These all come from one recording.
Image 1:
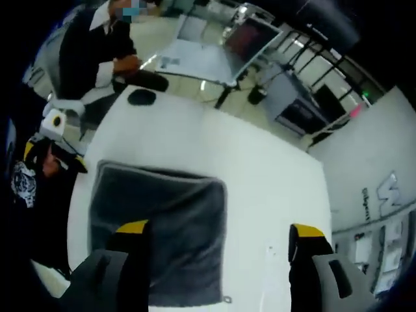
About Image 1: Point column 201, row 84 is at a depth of 1683 millimeters.
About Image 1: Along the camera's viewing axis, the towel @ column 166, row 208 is 280 millimeters out.
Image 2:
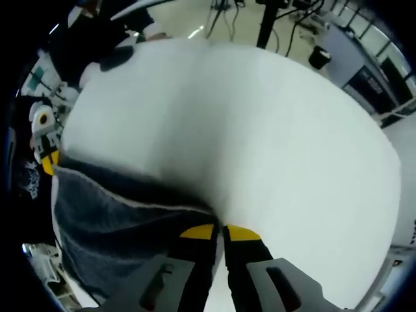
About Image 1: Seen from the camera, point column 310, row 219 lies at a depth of 497 millimeters.
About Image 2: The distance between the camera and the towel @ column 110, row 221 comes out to 123 millimeters.
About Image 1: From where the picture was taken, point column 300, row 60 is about 2961 millimeters away.
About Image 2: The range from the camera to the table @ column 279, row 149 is 152 millimeters.
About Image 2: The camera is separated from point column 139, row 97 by 165 millimeters.
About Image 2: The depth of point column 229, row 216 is 138 millimeters.
